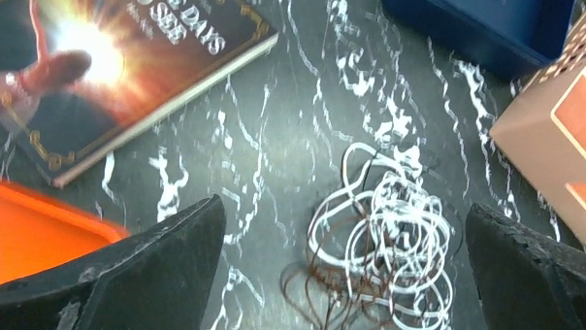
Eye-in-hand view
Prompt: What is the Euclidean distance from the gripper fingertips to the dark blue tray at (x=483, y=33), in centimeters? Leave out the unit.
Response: 31.8

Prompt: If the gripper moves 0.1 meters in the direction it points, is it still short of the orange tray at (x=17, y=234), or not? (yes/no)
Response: No.

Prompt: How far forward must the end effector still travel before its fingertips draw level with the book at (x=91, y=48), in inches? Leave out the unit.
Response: 7.4

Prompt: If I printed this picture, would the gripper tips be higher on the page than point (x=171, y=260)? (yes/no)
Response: Yes.

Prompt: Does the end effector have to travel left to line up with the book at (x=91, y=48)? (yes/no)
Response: Yes.

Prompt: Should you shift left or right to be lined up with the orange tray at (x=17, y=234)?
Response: left

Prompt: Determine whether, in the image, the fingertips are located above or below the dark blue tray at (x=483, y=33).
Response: Below.

